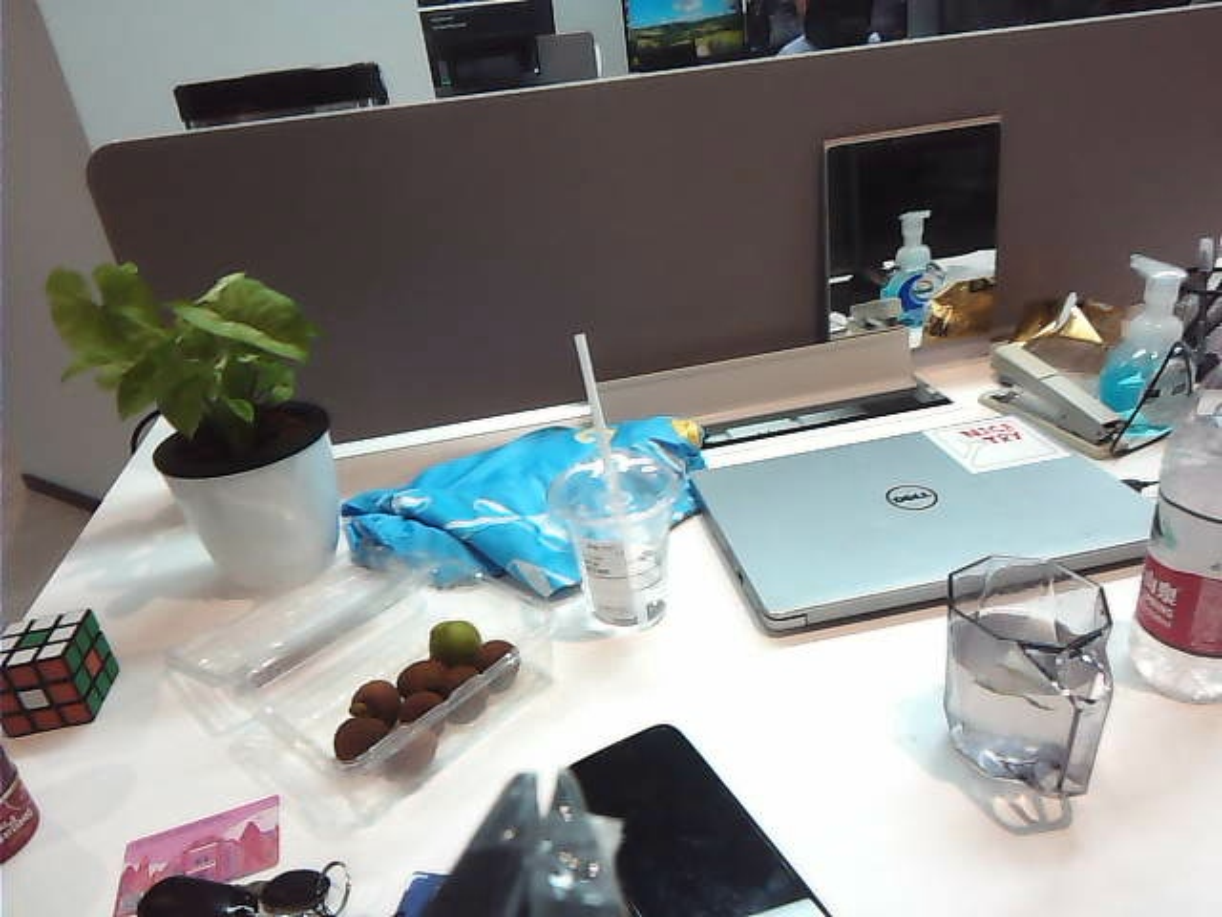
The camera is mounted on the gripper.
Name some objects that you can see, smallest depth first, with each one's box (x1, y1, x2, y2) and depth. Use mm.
clear drinking glass: [945, 556, 1113, 797], 433 mm
black tablet: [571, 724, 829, 917], 452 mm
pink card: [115, 795, 279, 917], 497 mm
brown round fruit: [388, 730, 439, 774], 505 mm
plastic water bottle: [1130, 369, 1222, 703], 505 mm
brown round fruit: [334, 716, 390, 762], 520 mm
brown round fruit: [449, 690, 489, 724], 526 mm
brown round fruit: [399, 692, 445, 722], 545 mm
brown round fruit: [349, 680, 401, 724], 551 mm
brown round fruit: [397, 659, 449, 697], 565 mm
clear plastic cup: [548, 451, 682, 627], 577 mm
Rubik's cube: [0, 609, 118, 736], 579 mm
brown round fruit: [475, 640, 519, 692], 586 mm
clear plastic fruit container: [168, 569, 552, 827], 626 mm
potted green plant: [46, 264, 338, 588], 660 mm
silver Dell laptop: [693, 416, 1153, 634], 679 mm
blue plastic bag: [342, 416, 705, 596], 722 mm

